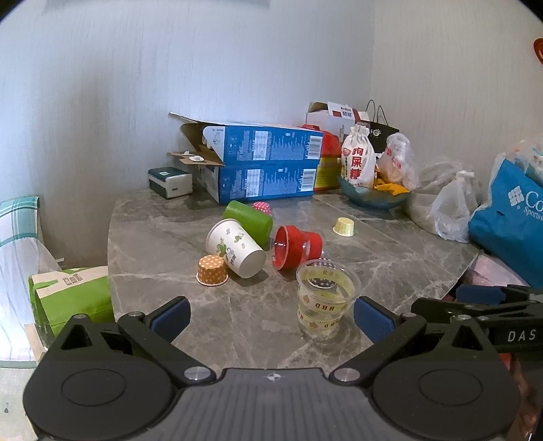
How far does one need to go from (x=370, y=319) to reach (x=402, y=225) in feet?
2.02

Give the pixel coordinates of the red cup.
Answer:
(294, 244)

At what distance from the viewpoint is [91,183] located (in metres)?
0.63

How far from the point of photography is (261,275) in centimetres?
39.8

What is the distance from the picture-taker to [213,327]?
0.29 m

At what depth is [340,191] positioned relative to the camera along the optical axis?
2.784 feet

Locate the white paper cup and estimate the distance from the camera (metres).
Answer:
(235, 247), 0.368 metres

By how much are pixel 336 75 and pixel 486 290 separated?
1.07m

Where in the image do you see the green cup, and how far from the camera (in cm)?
(248, 219), 44.9 cm

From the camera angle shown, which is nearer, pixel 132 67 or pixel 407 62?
pixel 132 67

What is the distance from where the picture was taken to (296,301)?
35.1 cm

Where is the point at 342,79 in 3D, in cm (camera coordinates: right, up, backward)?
(31.8, 72.4, -93.7)

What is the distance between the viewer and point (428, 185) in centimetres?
67.1

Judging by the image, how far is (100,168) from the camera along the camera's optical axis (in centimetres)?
62.8

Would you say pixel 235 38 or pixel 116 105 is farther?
pixel 235 38

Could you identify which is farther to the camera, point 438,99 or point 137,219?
point 438,99

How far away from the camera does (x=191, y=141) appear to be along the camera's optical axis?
2.429ft

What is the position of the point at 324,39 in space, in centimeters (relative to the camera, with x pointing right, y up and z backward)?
(22.3, 84.9, -79.7)

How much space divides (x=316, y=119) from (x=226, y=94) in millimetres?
367

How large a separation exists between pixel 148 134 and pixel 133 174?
13.4 centimetres
